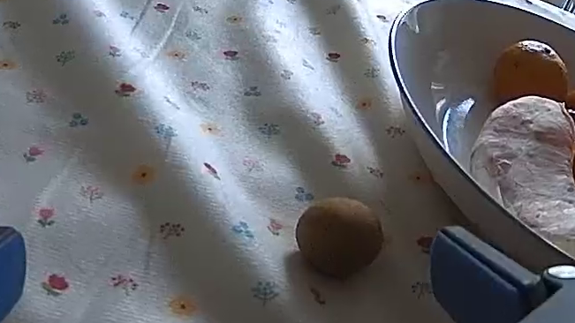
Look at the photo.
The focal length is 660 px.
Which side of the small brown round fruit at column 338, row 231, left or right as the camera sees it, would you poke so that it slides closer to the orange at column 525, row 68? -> Left
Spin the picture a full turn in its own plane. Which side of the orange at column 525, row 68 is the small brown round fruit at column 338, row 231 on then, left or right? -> Left
